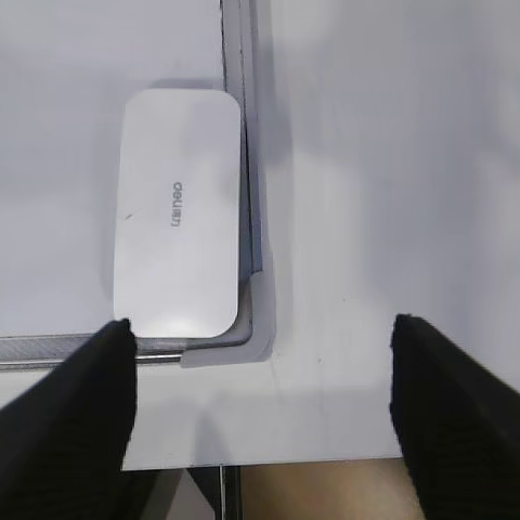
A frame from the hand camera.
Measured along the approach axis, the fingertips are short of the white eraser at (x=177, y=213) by 14.4 centimetres.
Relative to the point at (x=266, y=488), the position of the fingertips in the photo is higher.
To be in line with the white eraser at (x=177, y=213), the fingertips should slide 3.9 centimetres left.
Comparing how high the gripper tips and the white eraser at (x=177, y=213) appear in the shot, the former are lower.
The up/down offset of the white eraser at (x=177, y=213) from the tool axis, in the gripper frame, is 2.3 centimetres down.
